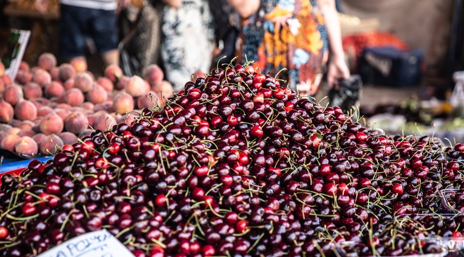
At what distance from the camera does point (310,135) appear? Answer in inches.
86.2 in
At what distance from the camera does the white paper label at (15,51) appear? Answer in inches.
118.3 in
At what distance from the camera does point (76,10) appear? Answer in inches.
158.3 in
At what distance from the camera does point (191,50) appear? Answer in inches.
136.1 in
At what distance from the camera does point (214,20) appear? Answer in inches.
136.5 in
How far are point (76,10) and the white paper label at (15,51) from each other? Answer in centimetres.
107.5 cm
